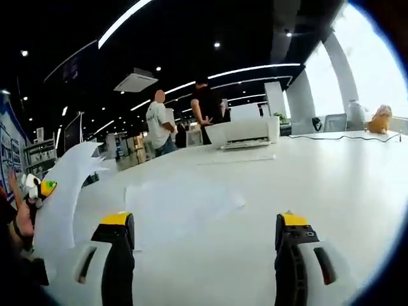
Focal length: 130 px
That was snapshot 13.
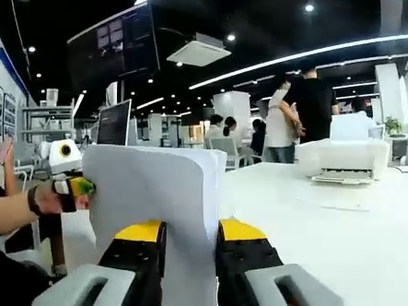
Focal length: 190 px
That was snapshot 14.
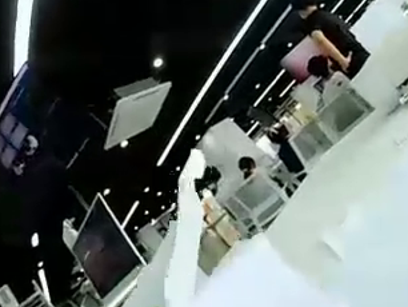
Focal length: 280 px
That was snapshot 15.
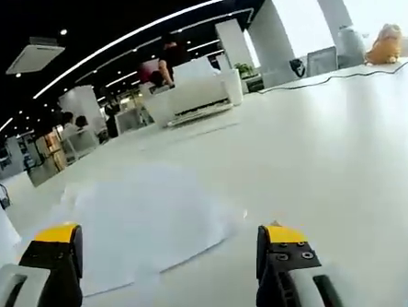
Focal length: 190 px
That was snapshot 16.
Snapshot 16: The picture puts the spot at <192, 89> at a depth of 766 mm.
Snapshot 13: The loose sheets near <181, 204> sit 232 mm from the camera.
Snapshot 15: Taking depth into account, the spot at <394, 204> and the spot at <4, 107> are 977 mm apart.
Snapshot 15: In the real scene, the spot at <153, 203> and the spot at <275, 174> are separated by 3102 mm, point to point.
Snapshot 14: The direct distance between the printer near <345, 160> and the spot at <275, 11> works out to 2905 mm.
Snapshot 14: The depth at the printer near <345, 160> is 642 mm.
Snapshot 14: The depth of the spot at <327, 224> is 352 mm.
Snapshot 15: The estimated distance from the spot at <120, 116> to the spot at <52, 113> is 2665 mm.
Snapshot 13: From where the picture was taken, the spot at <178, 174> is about 436 mm away.
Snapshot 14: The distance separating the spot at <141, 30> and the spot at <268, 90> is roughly 5756 mm.
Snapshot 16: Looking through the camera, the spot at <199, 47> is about 5407 mm away.
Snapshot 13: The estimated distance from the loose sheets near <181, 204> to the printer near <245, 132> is 603 mm.
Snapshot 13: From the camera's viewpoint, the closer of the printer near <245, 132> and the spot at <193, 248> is the spot at <193, 248>.
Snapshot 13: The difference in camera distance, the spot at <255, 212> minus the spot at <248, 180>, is -117 mm.
